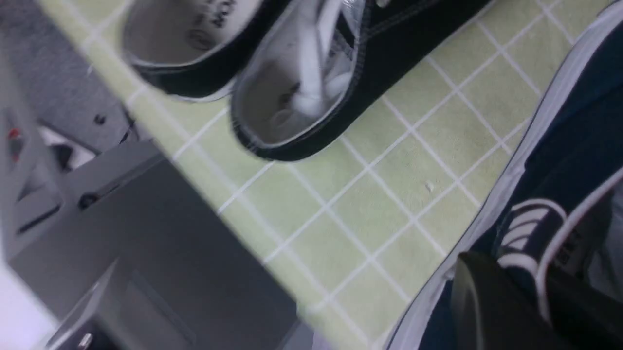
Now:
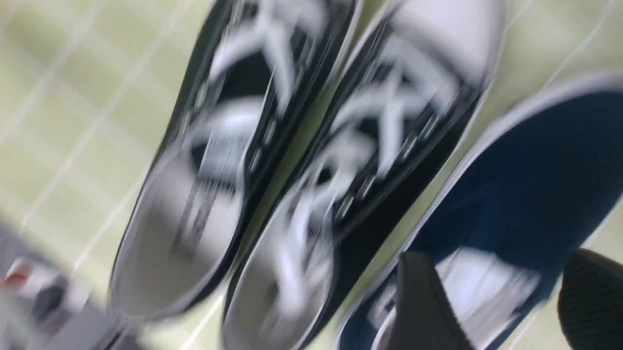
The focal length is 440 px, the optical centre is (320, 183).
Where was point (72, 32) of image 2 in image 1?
out of view
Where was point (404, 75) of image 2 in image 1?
out of view
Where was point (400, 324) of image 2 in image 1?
on the gripper
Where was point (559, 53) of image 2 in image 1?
out of view
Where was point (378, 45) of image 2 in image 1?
out of view
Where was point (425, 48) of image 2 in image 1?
out of view
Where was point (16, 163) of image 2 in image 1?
out of view
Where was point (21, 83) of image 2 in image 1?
out of view
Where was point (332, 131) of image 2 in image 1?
out of view
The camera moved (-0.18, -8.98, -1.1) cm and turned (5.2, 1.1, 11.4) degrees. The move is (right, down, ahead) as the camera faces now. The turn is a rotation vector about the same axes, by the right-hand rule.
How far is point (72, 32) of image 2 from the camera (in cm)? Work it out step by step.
In image 1: out of view, so can't triangulate
Estimated depth ≈ 33.5 cm
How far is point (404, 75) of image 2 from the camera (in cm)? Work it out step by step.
In image 1: out of view, so can't triangulate
Estimated depth ≈ 26.5 cm
